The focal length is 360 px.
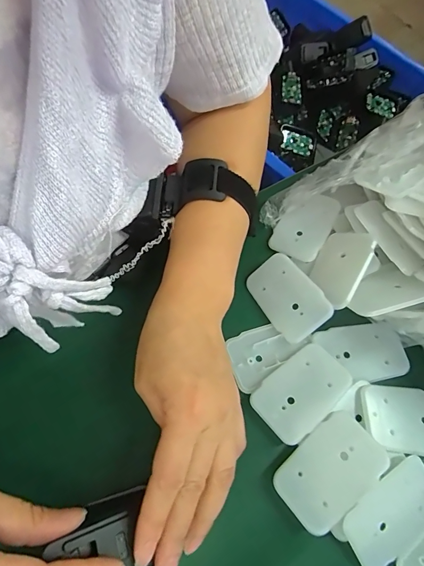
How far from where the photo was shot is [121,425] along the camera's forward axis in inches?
10.34

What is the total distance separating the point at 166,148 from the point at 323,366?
0.185m

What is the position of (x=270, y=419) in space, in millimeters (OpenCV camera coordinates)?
(40, 93, 245)

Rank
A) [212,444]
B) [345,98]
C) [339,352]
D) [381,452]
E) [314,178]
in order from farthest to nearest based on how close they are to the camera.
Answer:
1. [345,98]
2. [314,178]
3. [339,352]
4. [381,452]
5. [212,444]

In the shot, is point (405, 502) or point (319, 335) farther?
point (319, 335)

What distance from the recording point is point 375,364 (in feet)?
0.876

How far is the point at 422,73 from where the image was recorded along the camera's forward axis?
61.6cm

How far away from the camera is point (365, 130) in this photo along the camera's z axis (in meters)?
0.589

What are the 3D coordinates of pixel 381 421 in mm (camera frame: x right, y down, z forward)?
(114, 93, 241)

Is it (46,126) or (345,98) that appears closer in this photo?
(46,126)

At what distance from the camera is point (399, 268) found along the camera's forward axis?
0.902ft

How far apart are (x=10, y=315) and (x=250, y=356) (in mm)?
171

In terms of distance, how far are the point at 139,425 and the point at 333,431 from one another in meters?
0.136

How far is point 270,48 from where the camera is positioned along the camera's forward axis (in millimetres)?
257

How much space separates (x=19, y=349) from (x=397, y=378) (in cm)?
28.2

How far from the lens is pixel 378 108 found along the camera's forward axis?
1.963 ft

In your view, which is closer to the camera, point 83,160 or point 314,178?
point 83,160

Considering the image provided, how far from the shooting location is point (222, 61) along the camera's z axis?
0.232 m

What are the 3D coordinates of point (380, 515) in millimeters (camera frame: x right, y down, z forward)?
(102, 140, 216)

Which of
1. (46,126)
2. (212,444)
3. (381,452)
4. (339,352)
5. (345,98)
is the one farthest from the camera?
(345,98)

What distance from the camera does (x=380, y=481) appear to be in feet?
0.724

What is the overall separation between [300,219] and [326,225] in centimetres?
2.4

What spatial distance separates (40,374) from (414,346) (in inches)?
10.94
